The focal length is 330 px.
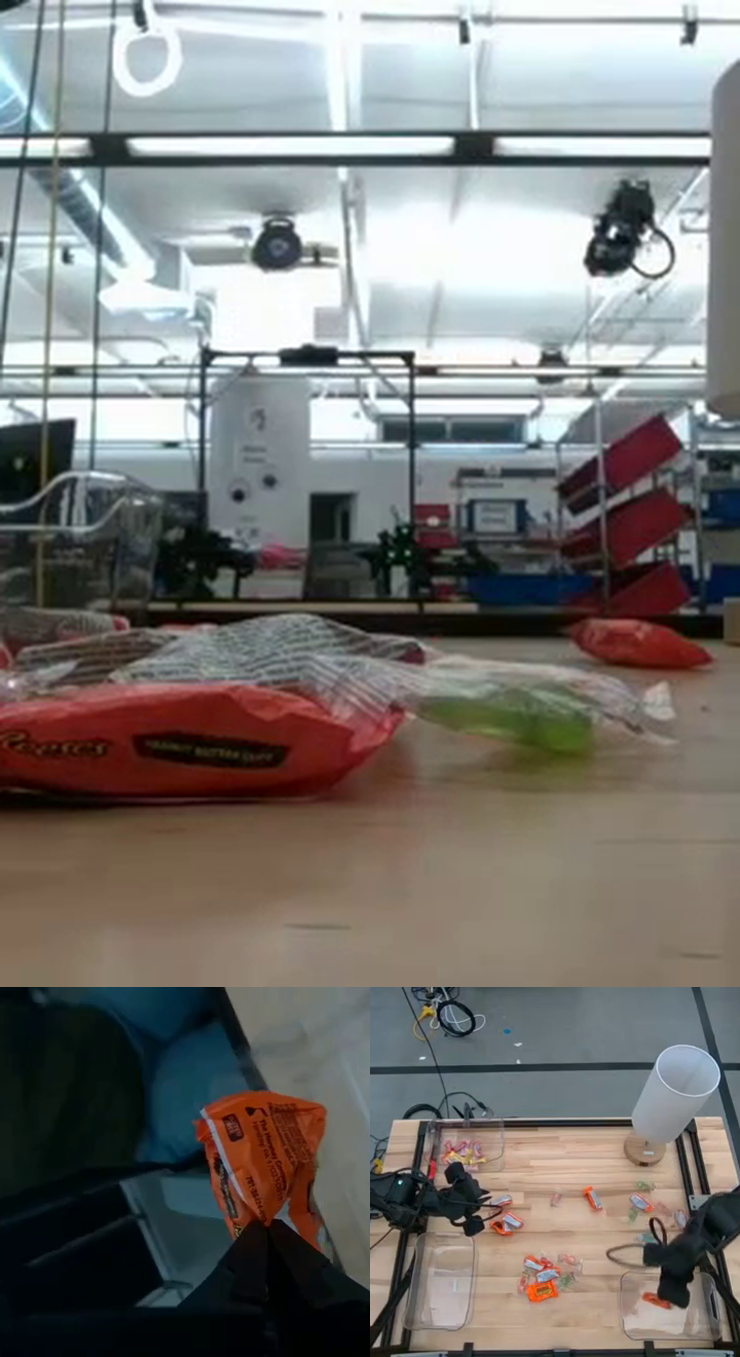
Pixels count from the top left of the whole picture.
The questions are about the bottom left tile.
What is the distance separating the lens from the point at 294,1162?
10.3 centimetres

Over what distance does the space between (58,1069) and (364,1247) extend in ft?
1.70

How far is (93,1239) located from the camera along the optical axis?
2146mm

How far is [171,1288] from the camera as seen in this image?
90.97 inches

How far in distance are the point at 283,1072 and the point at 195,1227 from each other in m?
1.72

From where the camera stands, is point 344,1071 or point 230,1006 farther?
point 230,1006

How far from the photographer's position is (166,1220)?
216.7 centimetres

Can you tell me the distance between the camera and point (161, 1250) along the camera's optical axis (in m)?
2.33

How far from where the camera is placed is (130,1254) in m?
2.24

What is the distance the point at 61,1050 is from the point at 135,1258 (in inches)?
72.82

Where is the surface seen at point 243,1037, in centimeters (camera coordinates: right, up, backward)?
(5.6, 12.8, -31.6)

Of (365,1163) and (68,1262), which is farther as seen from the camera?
(68,1262)

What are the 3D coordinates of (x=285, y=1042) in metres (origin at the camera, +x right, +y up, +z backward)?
(0.088, 0.114, -0.285)

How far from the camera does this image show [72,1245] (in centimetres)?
207.0

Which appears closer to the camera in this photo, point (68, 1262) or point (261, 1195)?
point (261, 1195)

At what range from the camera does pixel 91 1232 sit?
84.83 inches

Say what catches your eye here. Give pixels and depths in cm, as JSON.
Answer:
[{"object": "orange candy", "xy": [263, 1167], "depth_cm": 10.0}]

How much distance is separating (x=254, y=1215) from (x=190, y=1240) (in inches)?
78.42
